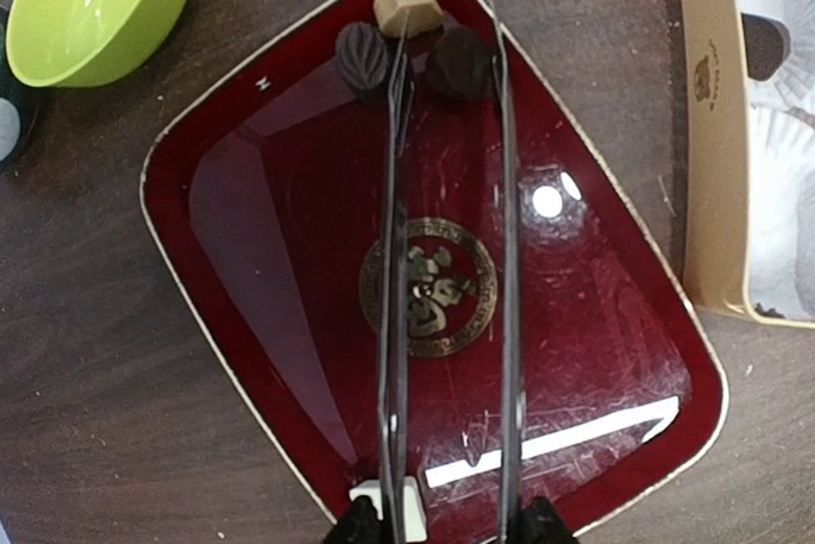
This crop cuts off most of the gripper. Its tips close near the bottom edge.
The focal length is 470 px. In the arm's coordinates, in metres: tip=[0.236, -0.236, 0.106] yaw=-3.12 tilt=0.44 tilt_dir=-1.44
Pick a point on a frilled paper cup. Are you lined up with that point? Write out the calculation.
Frilled paper cup: pixel (801, 190)
Spot straight below the gripper: (462, 407)
Gap right in the image ~ 0.153 m
Gap up in the image ~ 0.093 m
Image right, in the arm's axes = (cos(yaw), sin(yaw)) = (cos(-3.12), sin(-3.12)) = (-1.000, -0.022)
Image up, in the arm's axes = (-sin(yaw), cos(yaw)) = (0.022, -1.000)
Move = gap right * image right + gap up * image up = 0.153 * (-1.000, -0.022) + 0.093 * (0.022, -1.000) = (-0.151, -0.096) m
Target = tip + move = (0.236, -0.236) + (-0.151, -0.096) = (0.085, -0.332) m
Length of the move = sqrt((-0.151)**2 + (-0.096)**2) = 0.179 m
Lined up (within 0.02 m)? 0.179 >= 0.02, so no
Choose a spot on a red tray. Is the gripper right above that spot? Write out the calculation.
Red tray: pixel (260, 183)
Spot straight below the gripper: (462, 407)
Gap right in the image ~ -0.087 m
Gap up in the image ~ 0.093 m
Image right, in the arm's axes = (cos(yaw), sin(yaw)) = (cos(-3.12), sin(-3.12)) = (-1.000, -0.022)
Image up, in the arm's axes = (-sin(yaw), cos(yaw)) = (0.022, -1.000)
Move = gap right * image right + gap up * image up = -0.087 * (-1.000, -0.022) + 0.093 * (0.022, -1.000) = (0.089, -0.091) m
Target = tip + move = (0.236, -0.236) + (0.089, -0.091) = (0.325, -0.327) m
Length of the move = sqrt(0.089**2 + (-0.091)**2) = 0.127 m
Lined up (within 0.02 m)? 0.127 >= 0.02, so no
